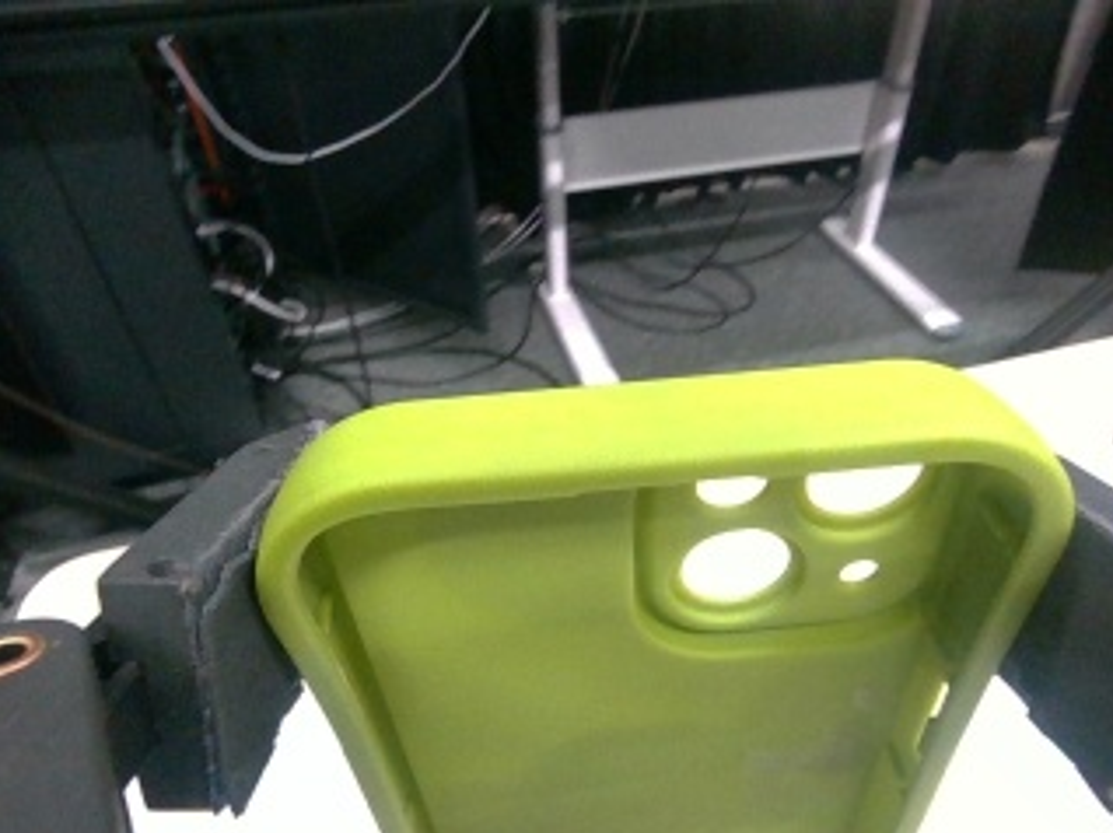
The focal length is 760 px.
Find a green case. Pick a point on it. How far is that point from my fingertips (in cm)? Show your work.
Where the fingertips would meet: pixel (635, 471), depth: about 11.4 cm
Green case: pixel (603, 673), depth: about 8.9 cm
Ahead = object depth - fingertip depth = 8.9 - 11.4 = -2.5 cm
Right of the fingertips: about -0.6 cm
Down from the fingertips: about 2.2 cm
Distance = sqrt(ahead^2 + right^2 + down^2) = sqrt((-2.5)^2 + (-0.6)^2 + 2.2^2) = 3.4 cm
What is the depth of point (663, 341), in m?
1.59
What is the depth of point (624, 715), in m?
0.09
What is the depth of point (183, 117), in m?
1.34
